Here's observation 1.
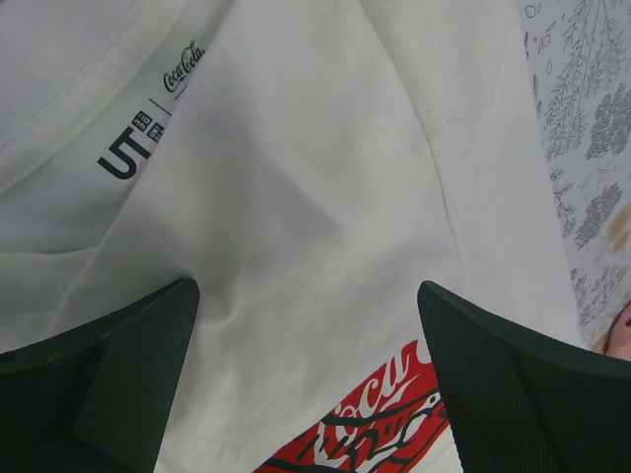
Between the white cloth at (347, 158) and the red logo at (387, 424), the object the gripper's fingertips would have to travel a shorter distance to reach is the white cloth.
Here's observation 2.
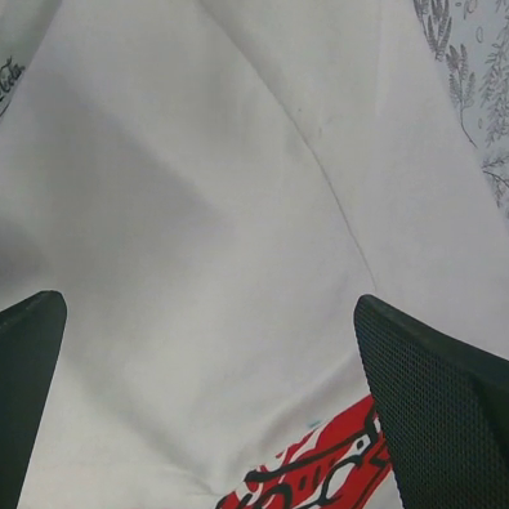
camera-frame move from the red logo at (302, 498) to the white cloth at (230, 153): 2.1 inches left, 7.8 inches up and 5.6 inches back
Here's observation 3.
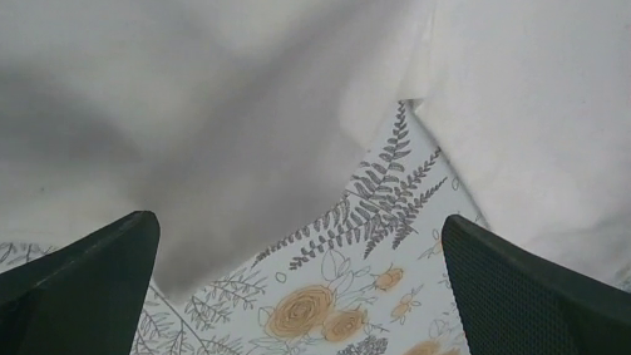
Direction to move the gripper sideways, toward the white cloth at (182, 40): left.
